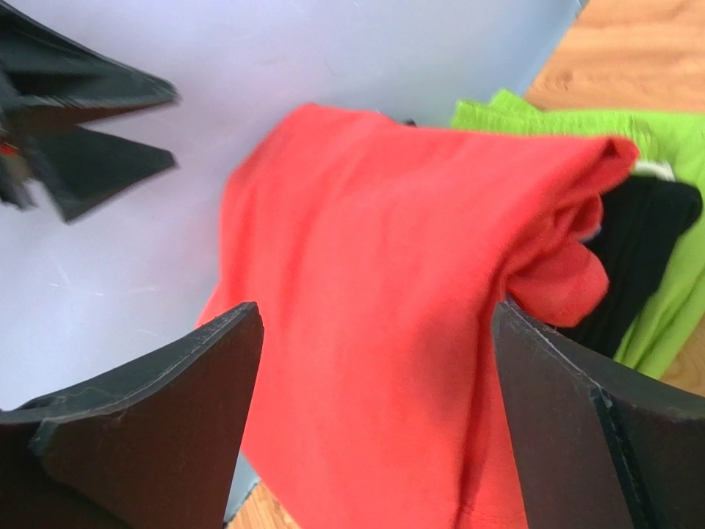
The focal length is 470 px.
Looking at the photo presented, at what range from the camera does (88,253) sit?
1.315 feet

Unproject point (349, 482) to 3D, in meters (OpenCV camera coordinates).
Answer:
(-0.001, 0.102, 0.222)

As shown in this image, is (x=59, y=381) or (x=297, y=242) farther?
(x=59, y=381)

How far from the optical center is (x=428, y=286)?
182mm

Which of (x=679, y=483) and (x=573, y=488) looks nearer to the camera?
(x=679, y=483)

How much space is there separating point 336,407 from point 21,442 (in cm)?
18.0

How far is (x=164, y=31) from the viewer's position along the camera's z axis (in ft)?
1.191

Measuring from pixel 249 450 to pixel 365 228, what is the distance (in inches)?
6.85

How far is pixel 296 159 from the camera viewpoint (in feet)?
1.147

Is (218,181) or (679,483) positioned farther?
(218,181)

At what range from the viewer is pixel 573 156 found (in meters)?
0.163

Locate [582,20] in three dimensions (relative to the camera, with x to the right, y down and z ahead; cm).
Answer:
(20.9, -22.1, 41.5)

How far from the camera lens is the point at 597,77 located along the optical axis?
37.4cm

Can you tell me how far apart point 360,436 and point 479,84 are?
388 millimetres

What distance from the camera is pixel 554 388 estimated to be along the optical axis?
93 mm

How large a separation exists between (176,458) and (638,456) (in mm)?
78

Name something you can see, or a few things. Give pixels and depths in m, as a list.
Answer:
- red shirt (376, 253): 0.219 m
- black cloth (635, 253): 0.217 m

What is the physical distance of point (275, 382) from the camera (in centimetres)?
27.7
